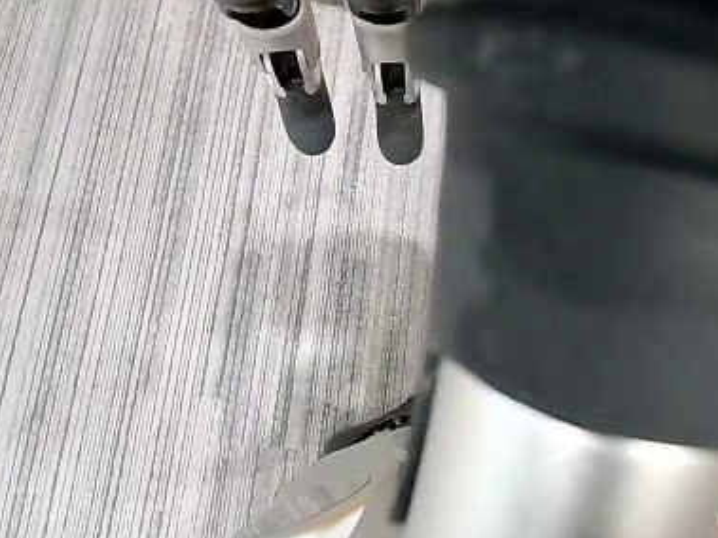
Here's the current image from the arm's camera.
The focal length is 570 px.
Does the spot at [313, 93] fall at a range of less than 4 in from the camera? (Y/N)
N

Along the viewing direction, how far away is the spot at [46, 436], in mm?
540 mm

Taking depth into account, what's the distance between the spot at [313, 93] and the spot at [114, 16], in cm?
53.8 cm

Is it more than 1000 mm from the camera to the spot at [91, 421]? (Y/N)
N

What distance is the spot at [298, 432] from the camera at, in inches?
21.0 in

